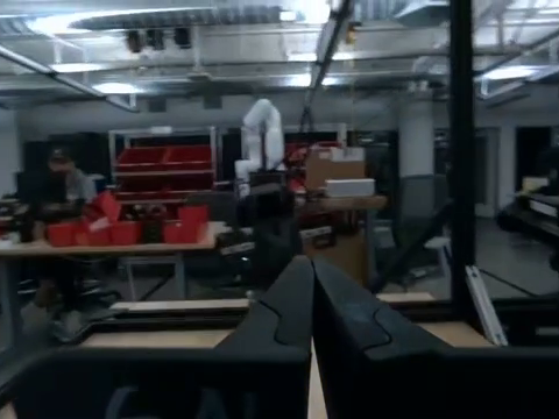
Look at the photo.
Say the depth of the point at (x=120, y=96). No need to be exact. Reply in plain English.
Its depth is about 5.1 m.
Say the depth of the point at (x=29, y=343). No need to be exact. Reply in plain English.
Its depth is about 2.9 m.
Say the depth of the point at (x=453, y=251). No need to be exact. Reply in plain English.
Its depth is about 0.7 m.
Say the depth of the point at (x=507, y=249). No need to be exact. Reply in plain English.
Its depth is about 5.3 m.
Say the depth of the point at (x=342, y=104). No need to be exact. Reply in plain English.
Its depth is about 4.9 m.
